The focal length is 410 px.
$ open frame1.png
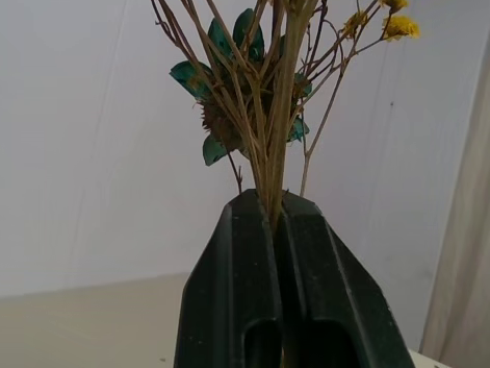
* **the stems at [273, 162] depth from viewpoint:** 3.5 inches
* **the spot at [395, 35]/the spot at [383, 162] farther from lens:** the spot at [383, 162]
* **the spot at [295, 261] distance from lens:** 2.7 inches
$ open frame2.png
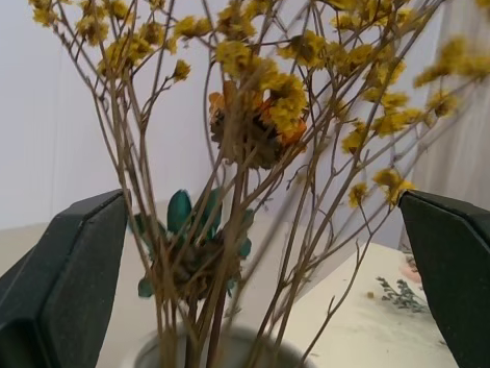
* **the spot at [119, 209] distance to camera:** 3.7 inches
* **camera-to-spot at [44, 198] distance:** 23.6 inches
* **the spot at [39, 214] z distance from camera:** 23.5 inches
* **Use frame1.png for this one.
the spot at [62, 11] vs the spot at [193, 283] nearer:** the spot at [193, 283]
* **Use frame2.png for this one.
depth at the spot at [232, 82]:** 6.7 inches
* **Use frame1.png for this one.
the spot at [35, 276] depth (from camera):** 21.8 inches
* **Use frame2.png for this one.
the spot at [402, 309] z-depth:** 20.4 inches
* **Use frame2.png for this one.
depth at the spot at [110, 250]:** 3.4 inches
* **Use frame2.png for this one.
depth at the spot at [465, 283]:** 3.1 inches
